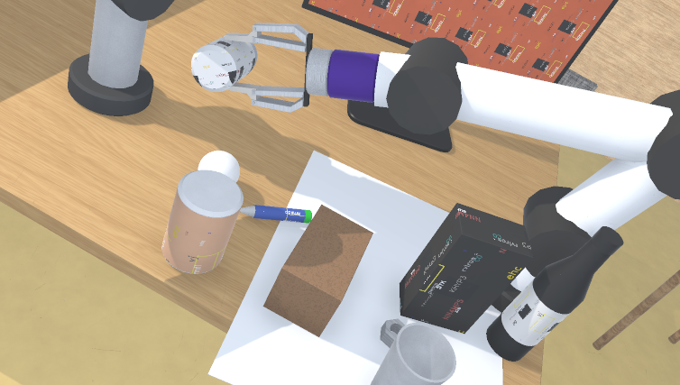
Of the pair the marker at pixel 278,214 and the box at pixel 318,270, the one farther out is the marker.
Measured from the camera, the jar at pixel 223,63 is 74.8 centimetres away.
Of the two, the spot at pixel 179,218 and the spot at pixel 28,3, the one nearest the camera is the spot at pixel 179,218.
The camera's distance to the spot at pixel 246,365 comes out to 63.5 centimetres.
Comparing the spot at pixel 430,308 and the spot at pixel 439,29, the more distant object is the spot at pixel 439,29.
